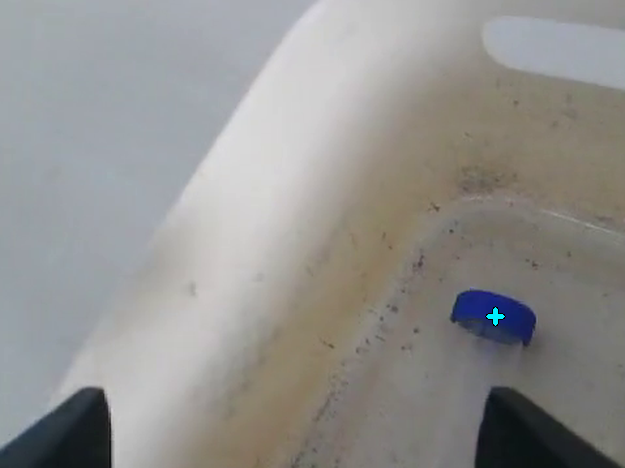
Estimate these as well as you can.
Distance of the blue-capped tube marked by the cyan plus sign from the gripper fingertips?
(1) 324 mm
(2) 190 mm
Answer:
2
